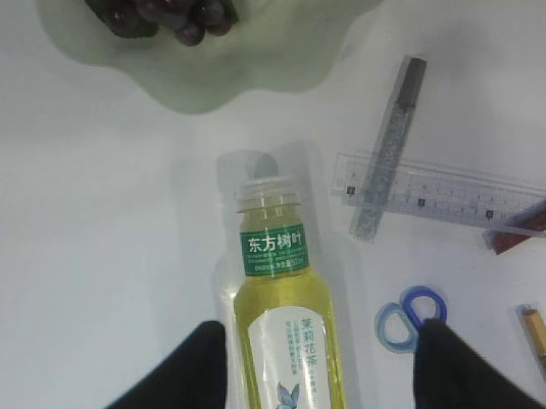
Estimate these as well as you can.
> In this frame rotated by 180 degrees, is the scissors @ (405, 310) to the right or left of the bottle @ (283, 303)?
Left.
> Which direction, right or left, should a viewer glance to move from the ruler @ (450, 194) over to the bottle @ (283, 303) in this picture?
Left.
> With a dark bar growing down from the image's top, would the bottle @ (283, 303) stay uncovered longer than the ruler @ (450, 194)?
Yes.
